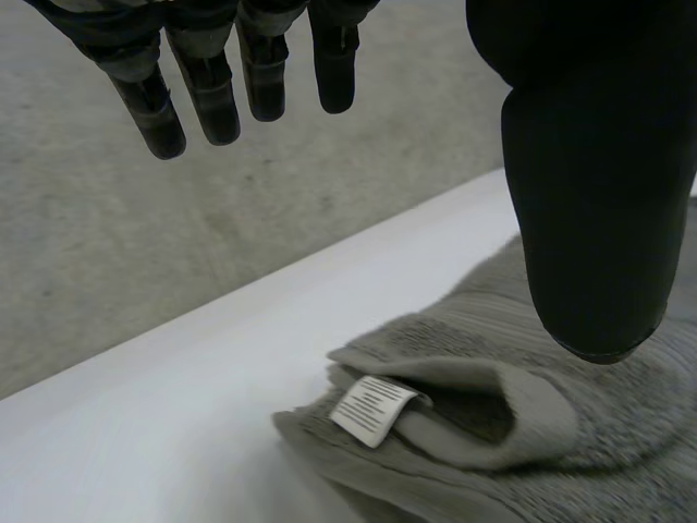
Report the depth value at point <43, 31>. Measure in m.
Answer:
about 0.515m
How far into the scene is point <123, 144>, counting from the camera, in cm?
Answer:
about 57.0cm
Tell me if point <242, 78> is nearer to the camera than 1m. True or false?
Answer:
true
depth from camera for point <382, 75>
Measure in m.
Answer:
about 0.779m
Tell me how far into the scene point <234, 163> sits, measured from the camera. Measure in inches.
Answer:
about 25.6in
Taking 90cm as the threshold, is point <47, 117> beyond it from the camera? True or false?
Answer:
false
